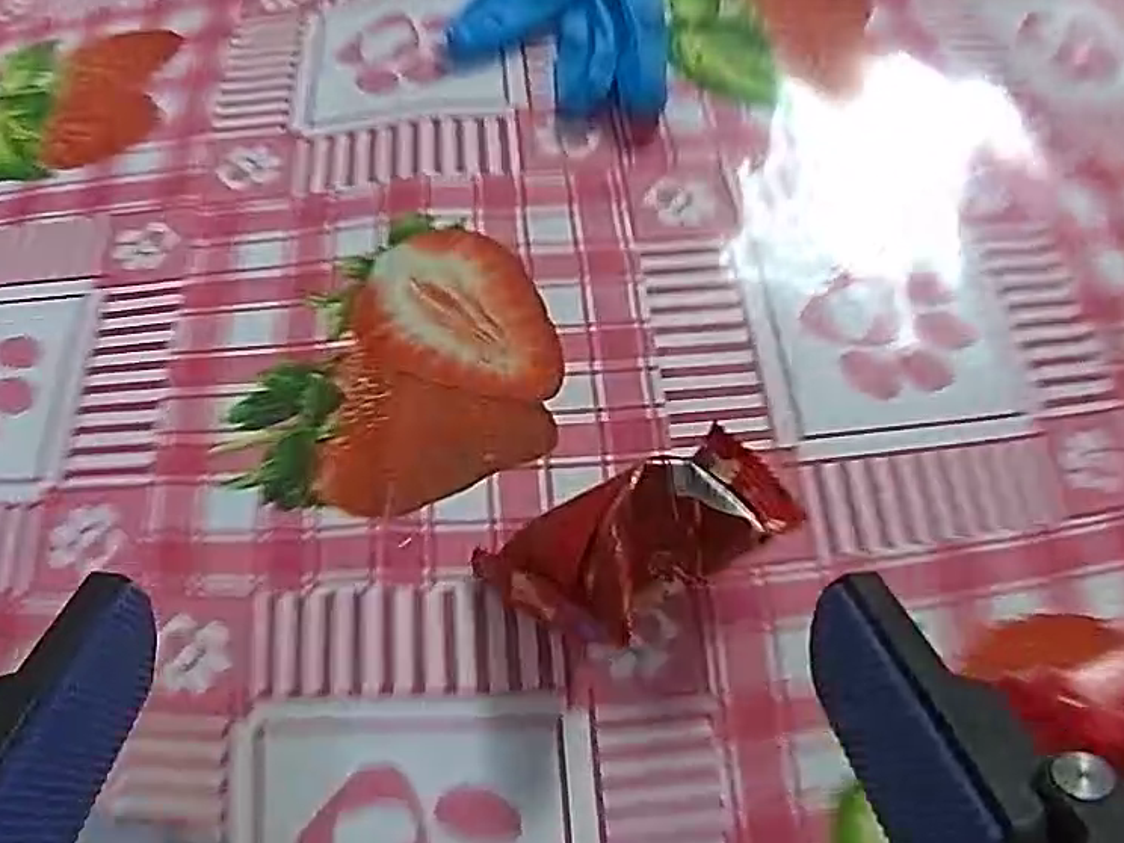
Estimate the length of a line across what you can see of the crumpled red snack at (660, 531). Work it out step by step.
Actual size: about 5.8 cm
Opposite edges: (526, 615), (767, 465)
Size in the image = sqrt((767 - 526)^2 + (615 - 465)^2) = 284 px
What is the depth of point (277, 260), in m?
0.252
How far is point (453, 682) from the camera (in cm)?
18.5
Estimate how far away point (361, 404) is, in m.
0.224
